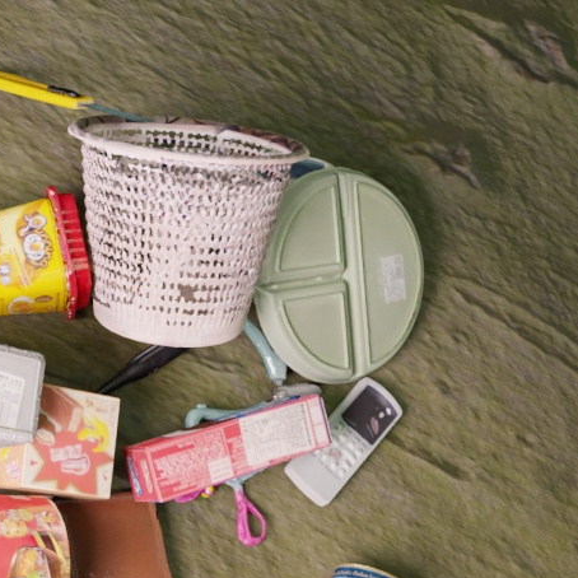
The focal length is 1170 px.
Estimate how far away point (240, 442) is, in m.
1.11
